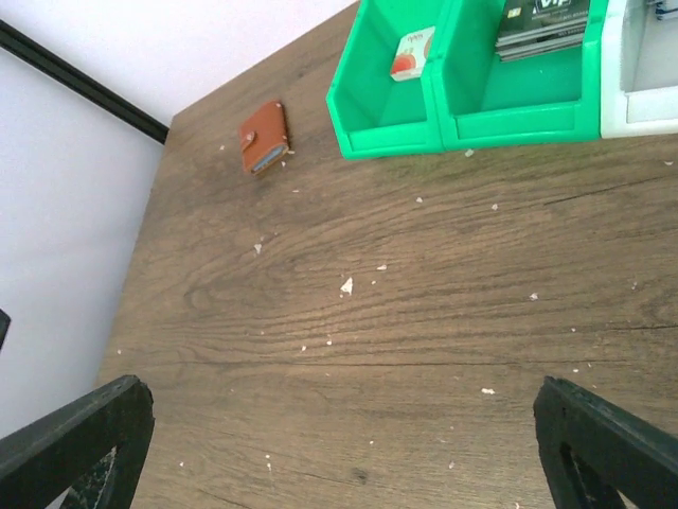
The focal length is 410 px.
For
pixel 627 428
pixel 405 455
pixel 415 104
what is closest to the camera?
pixel 627 428

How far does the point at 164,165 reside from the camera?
2.663 ft

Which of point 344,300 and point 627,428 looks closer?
point 627,428

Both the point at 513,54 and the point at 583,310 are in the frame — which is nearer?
the point at 583,310

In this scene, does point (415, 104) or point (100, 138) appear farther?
point (100, 138)

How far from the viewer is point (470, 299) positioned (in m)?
0.337

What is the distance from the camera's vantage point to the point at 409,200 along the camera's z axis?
1.352 feet

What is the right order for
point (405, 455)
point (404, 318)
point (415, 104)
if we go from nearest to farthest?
point (405, 455) < point (404, 318) < point (415, 104)

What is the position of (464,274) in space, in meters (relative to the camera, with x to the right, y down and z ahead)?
(0.108, 0.017, 0.349)

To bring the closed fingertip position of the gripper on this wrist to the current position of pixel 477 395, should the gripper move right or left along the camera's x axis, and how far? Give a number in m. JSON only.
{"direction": "right", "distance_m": 0.104}

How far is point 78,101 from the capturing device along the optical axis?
2.595 ft

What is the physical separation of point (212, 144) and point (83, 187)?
272 mm

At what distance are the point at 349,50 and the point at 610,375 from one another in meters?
0.373

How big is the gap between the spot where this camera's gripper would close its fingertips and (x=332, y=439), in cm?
30.4

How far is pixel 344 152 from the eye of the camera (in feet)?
1.451

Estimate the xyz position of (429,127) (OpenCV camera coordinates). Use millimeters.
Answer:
(82, -112, 366)

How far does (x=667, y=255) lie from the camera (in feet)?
0.875

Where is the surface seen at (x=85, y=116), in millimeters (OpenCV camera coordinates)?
(-490, -269, 797)

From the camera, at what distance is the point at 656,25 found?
0.318 m

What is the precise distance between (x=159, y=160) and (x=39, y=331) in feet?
1.383

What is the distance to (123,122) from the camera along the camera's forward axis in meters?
0.857

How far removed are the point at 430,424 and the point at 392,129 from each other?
0.863 ft

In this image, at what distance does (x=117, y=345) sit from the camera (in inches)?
26.38

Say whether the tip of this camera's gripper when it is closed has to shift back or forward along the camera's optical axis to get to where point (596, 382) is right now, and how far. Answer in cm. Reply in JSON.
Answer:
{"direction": "forward", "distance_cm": 17.1}

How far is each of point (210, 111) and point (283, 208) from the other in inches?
14.26

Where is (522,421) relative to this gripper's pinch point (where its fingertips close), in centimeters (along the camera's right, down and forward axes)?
(12.7, 8.1, 18.9)

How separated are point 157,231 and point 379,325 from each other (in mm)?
507
